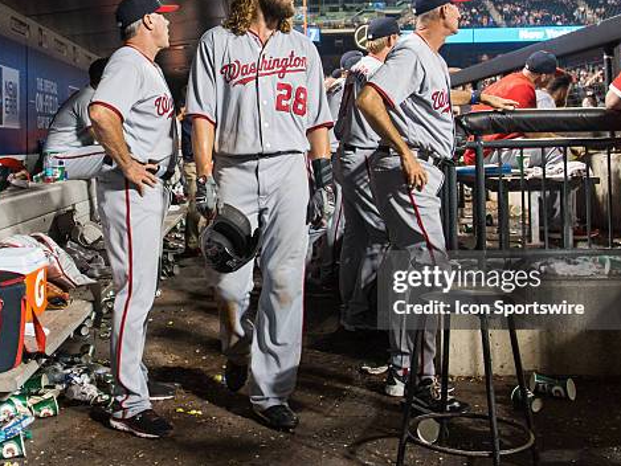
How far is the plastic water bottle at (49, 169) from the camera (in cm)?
625.2
